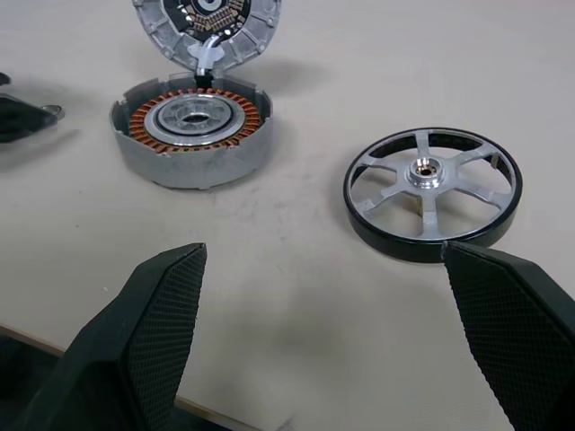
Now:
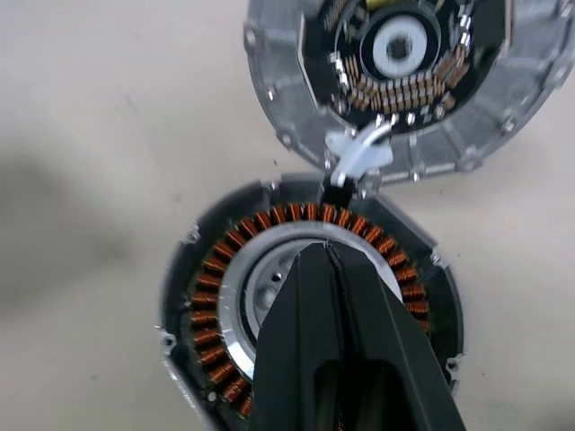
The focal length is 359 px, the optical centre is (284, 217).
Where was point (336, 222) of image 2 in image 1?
[205, 92]
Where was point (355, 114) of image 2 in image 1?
[199, 34]
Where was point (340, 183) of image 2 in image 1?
[202, 73]
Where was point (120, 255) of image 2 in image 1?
[79, 145]
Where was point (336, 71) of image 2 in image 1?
[183, 13]
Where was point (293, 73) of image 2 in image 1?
[161, 16]
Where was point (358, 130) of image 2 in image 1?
[203, 42]
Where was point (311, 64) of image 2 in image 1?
[169, 11]
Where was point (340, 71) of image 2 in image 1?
[185, 13]
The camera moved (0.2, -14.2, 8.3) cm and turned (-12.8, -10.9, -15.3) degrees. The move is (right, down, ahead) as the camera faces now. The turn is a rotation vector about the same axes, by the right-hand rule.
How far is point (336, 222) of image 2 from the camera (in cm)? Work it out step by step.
In image 1: (205, 92)
Lens distortion: small
Corrected for the turn = (205, 92) rotated by (12.8, 10.9, 15.3) degrees = (319, -13)
Parallax in y = -13 - 222 = -235 px
Pixels from centre = -13 - 217 = -230 px
Depth = (focal length × move down - pixels from centre × move ahead) / parallax = (359 × (-14.2) - (-230) × 8.3) / (-235) = (-5097.8 - (-1909)) / (-235) = -3188.8 / (-235) = 13.6 cm
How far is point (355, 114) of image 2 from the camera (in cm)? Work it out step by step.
In image 1: (199, 34)
Lens distortion: small
Corrected for the turn = (199, 34) rotated by (12.8, 10.9, 15.3) degrees = (330, -87)
Parallax in y = -87 - 114 = -201 px
Pixels from centre = -87 - 217 = -304 px
Depth = (focal length × move down - pixels from centre × move ahead) / parallax = (359 × (-14.2) - (-304) × 8.3) / (-201) = (-5097.8 - (-2523.2)) / (-201) = -2574.6 / (-201) = 12.8 cm
